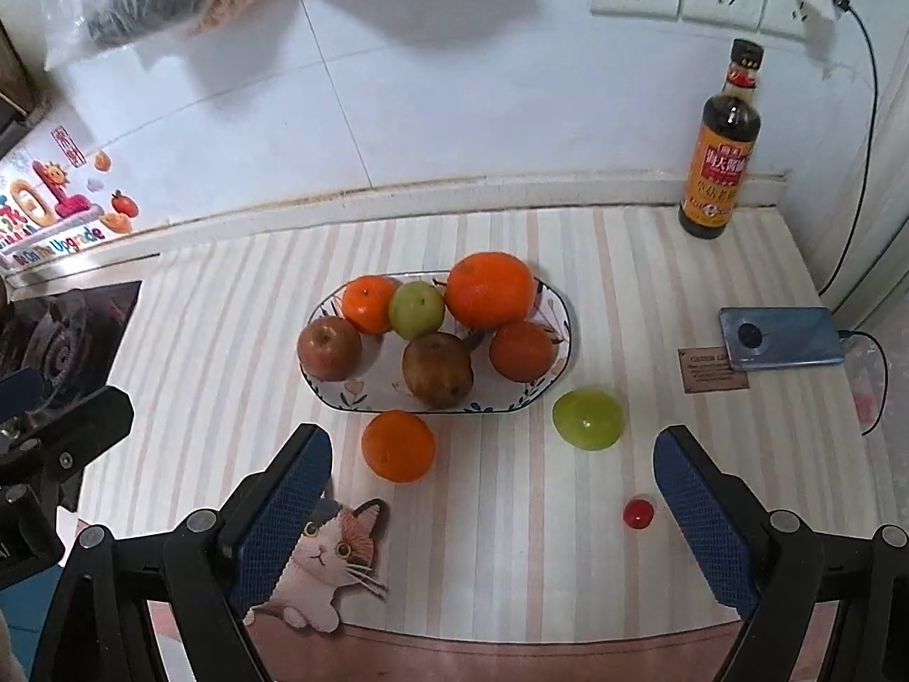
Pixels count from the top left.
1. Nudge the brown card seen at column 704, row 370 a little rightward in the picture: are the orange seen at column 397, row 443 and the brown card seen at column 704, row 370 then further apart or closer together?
Further apart
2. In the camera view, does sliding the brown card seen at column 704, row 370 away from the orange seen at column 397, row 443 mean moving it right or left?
Right
